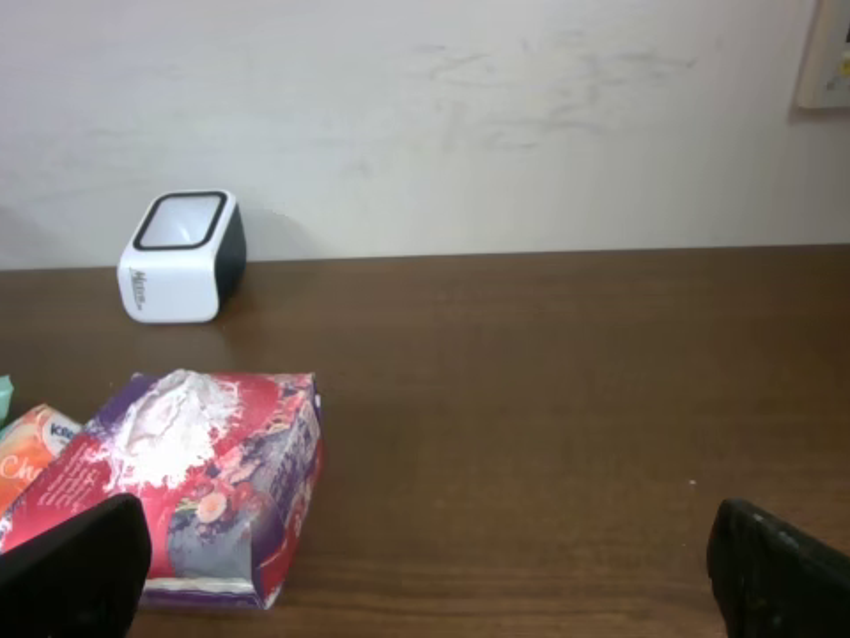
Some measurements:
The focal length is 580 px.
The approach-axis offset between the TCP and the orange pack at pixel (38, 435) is 0.184 meters.
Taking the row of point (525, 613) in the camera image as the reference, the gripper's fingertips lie above it.
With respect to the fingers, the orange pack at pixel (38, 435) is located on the left.
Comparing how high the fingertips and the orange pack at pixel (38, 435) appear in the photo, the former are lower.
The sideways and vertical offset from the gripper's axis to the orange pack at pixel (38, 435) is 0.213 meters to the left and 0.117 meters down.
